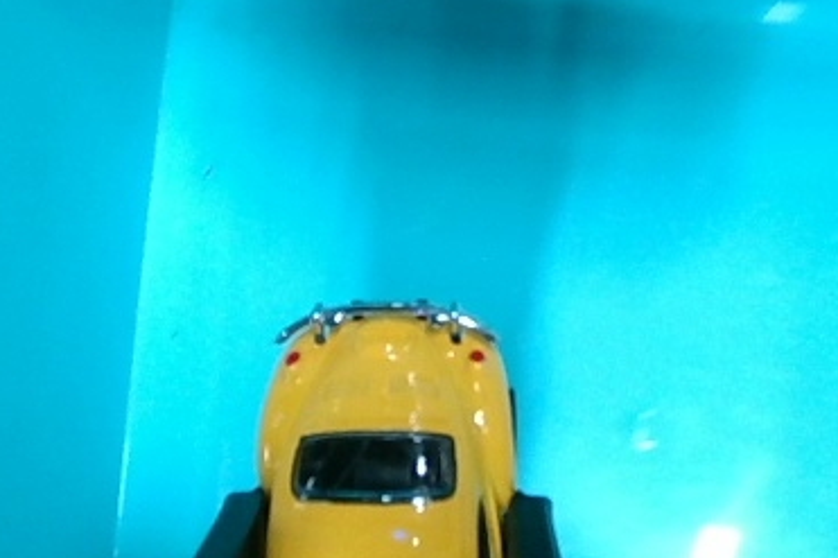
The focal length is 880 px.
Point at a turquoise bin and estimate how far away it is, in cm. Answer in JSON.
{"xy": [764, 102], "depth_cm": 22.2}
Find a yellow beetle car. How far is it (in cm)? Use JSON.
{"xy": [387, 430], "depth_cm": 14.4}
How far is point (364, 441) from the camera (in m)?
0.14
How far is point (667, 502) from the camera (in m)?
0.23
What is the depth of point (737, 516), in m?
0.23
